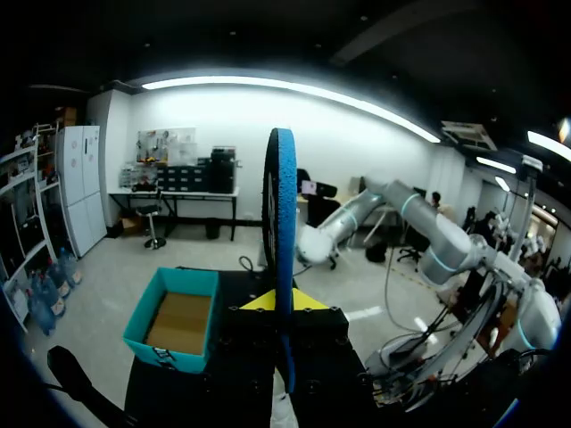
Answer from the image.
Work out how far the point at <355, 259> is from the camera's viewpoint. Tell me briefly. Depth: 2.73 m.
Can you tell how far the point at <442, 274> is from the camera? Tell me briefly. Roughly 0.37 m.
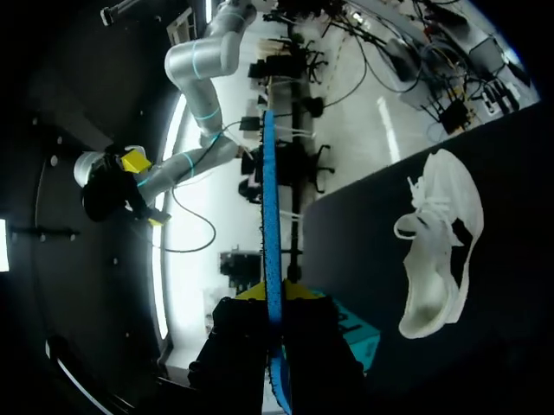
Work out how far the insole at <270, 242> is from the camera's viewpoint. Tell me briefly. Depth: 0.08 m.
Can you tell how far the point at <190, 322> is from the camera? Tell me briefly. Roughly 2.78 m.
